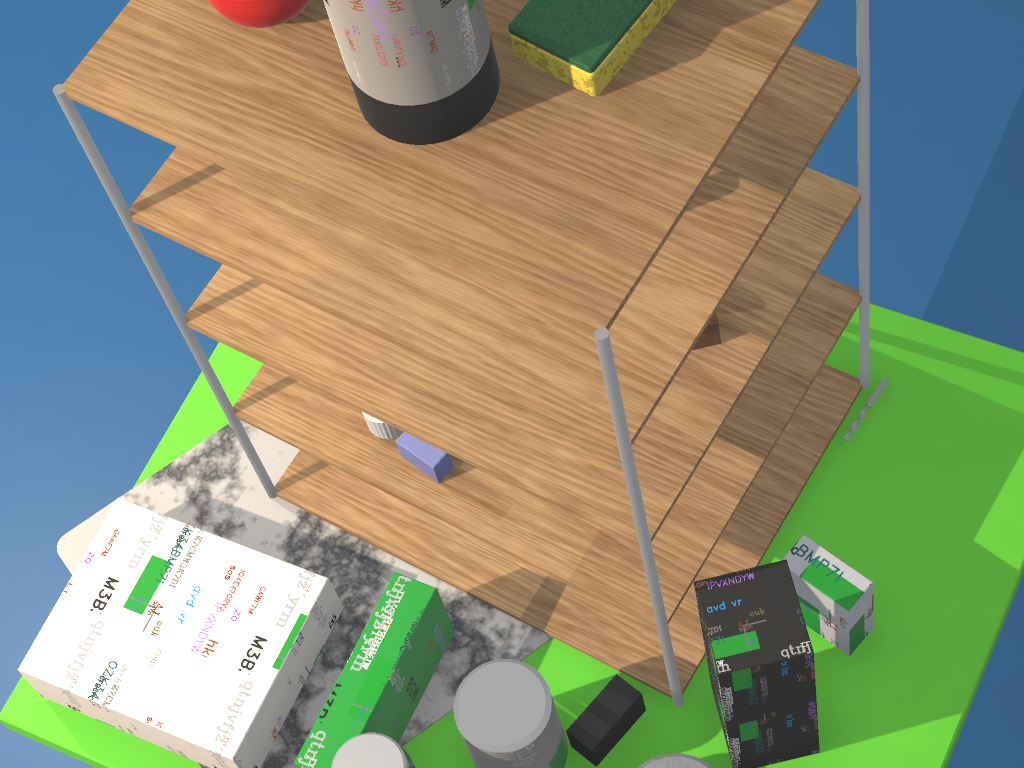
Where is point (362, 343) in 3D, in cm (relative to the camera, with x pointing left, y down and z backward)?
(10.8, -2.9, -160.4)

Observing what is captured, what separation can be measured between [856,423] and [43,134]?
65.00 inches

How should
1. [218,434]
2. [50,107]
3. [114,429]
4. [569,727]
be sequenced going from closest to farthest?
[569,727] < [218,434] < [114,429] < [50,107]

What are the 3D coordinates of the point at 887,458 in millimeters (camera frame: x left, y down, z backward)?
(-308, 61, -1826)

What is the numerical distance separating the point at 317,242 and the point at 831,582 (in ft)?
1.601

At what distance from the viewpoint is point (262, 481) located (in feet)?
6.093

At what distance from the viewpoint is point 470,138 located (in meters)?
1.327

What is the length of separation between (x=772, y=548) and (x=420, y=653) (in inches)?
11.79

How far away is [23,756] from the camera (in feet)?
8.784

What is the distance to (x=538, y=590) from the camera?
1.802m

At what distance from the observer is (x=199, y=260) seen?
9.825ft

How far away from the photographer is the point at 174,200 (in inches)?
59.56

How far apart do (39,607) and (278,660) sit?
1.107 meters

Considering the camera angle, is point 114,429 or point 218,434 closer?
point 218,434

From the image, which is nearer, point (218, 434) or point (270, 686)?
point (270, 686)

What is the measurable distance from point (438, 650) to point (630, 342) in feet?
1.509

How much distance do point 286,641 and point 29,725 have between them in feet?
0.784

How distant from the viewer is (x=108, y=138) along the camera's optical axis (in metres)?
3.118

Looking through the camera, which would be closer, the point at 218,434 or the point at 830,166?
the point at 218,434

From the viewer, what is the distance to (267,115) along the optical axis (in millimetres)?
1357

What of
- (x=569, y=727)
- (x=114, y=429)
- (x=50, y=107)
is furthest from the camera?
(x=50, y=107)

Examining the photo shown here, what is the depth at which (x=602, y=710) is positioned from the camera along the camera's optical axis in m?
1.714

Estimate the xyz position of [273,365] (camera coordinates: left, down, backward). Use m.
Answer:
(0.172, -0.013, -1.606)
